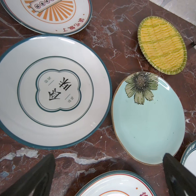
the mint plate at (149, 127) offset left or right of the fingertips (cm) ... 9.6 to the right
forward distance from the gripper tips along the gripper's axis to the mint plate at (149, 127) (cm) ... 14.3
